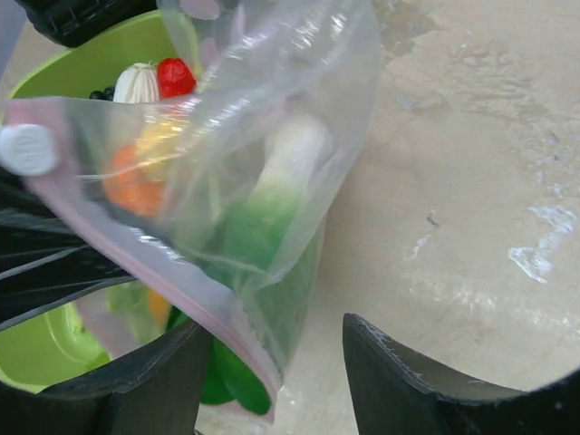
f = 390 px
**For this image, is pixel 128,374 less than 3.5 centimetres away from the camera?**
No.

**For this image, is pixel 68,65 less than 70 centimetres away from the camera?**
Yes.

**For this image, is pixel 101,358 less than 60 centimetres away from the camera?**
Yes.

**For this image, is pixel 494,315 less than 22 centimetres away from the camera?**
No.

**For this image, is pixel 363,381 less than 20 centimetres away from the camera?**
Yes.

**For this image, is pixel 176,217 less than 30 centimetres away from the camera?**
Yes.

